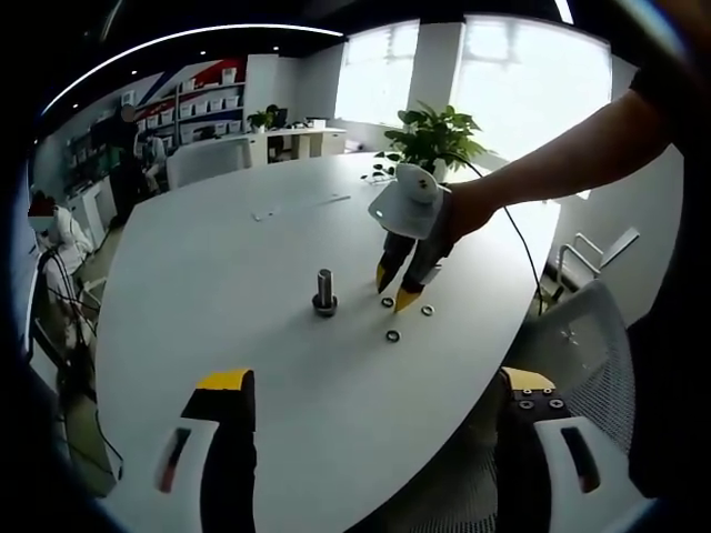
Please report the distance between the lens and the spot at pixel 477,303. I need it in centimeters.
37.2 cm
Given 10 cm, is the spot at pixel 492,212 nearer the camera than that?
no
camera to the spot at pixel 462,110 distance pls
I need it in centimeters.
213.6 cm
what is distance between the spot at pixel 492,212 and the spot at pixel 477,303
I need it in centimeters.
17.3 cm
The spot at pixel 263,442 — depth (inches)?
6.8 in
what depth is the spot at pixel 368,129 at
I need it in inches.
128.2 in
